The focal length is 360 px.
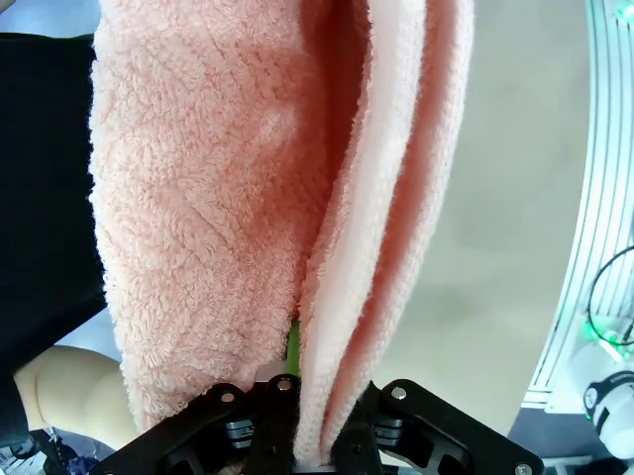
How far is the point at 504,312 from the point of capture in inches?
18.51

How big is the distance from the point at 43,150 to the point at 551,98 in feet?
2.013

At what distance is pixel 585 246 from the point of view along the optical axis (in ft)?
1.764

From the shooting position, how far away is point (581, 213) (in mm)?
527

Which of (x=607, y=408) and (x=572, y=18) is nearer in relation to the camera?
(x=572, y=18)

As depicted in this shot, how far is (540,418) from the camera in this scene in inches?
58.53

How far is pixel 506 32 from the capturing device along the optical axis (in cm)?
37.7

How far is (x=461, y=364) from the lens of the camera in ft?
1.658

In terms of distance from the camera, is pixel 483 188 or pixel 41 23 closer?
pixel 483 188

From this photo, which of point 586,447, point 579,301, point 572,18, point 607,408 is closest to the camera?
point 572,18

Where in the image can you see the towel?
(219, 199)

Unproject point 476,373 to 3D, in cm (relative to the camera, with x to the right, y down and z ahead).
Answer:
(25.3, 20.5, 50.2)

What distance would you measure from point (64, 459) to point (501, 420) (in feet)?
10.750

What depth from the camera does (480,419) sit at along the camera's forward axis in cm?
52.1

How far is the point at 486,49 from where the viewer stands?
391 mm

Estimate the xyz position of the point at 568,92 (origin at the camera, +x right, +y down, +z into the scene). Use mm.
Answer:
(343, -206, 374)

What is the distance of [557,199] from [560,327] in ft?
1.046

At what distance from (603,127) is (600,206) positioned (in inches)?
5.79
